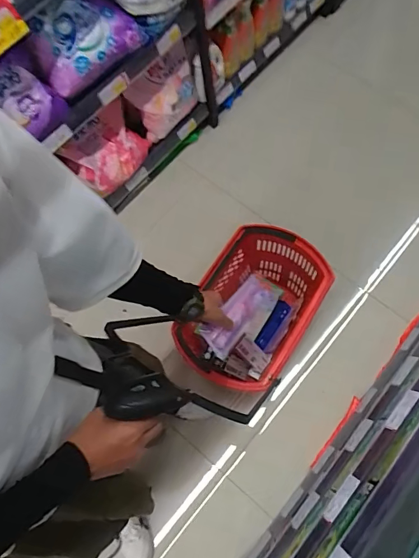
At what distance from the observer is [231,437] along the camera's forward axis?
1.318 m

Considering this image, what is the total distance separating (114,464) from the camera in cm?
53.4

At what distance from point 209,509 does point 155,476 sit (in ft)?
0.762

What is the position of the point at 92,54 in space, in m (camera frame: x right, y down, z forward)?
(-0.301, -0.589, 1.158)

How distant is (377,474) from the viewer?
724mm

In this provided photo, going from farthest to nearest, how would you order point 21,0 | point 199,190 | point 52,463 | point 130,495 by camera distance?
point 199,190 → point 21,0 → point 130,495 → point 52,463

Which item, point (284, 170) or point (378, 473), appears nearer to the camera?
point (378, 473)

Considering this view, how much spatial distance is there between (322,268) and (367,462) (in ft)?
1.854

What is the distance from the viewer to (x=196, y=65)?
154.1cm

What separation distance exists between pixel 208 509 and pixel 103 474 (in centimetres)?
97.1

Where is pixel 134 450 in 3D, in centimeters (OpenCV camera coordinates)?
(-9.6, 22.5, 54.7)

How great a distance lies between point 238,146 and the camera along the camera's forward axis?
1.767 meters

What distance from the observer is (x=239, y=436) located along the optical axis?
132.5cm

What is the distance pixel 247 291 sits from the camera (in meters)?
0.876

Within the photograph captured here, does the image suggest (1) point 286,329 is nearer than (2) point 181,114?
Yes

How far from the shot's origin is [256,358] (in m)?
1.261

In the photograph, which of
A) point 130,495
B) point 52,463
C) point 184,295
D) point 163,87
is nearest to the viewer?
point 52,463

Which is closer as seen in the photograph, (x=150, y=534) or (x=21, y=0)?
(x=21, y=0)

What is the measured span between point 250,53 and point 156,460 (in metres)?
1.516

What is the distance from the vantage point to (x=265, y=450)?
2.015 m

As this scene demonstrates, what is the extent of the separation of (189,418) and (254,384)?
381mm

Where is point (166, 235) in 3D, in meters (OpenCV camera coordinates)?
(-0.193, -0.194, 1.964)

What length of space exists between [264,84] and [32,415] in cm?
175.8
